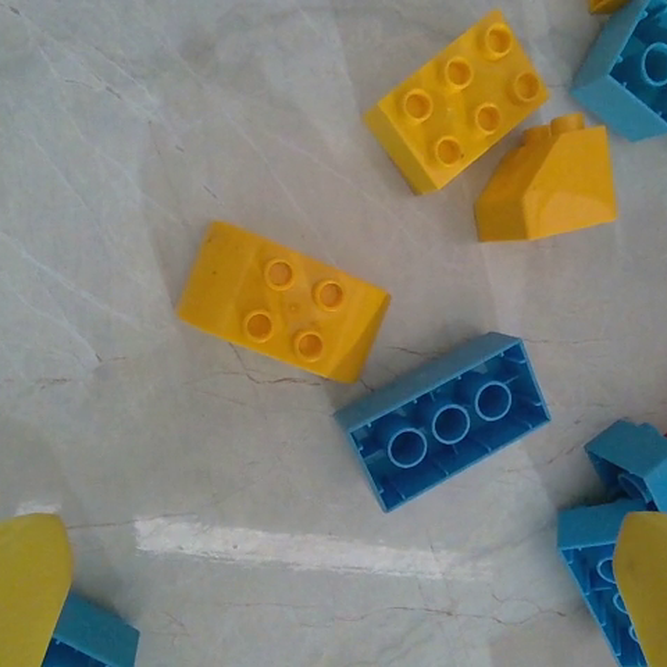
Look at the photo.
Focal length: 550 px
Seen from the camera, in which direction would pushing the yellow six-stud brick located at (459,100) sideways first bring it nearer to the yellow four-stud brick located at (285,302): right or left?
Answer:
left
Say the yellow six-stud brick located at (459,100) is blown rightward. Does it drift toward the middle or the edge of the image?
Answer:
the edge
Where should a robot be, right or left of the blue brick located at (445,420), to push it away from the side edge of the picture it's nearest?
Answer:
right
Reading across the image the way English is read, which one comes earlier, the yellow four-stud brick located at (285,302) or the blue brick located at (445,420)?
Answer:
the yellow four-stud brick
